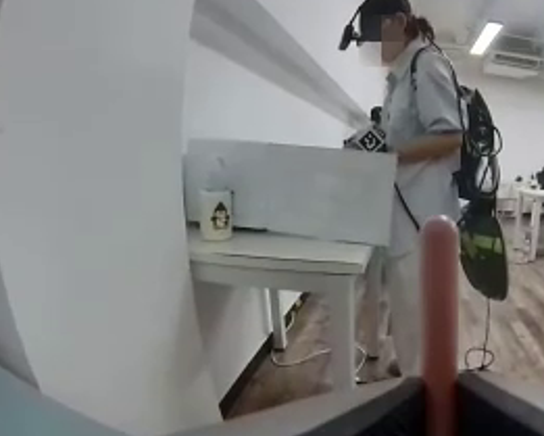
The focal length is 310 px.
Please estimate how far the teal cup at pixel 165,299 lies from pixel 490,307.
I don't see a teal cup.
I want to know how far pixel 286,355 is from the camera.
about 1.50 m
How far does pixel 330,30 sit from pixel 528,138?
about 3.66 m
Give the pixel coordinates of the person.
422,167
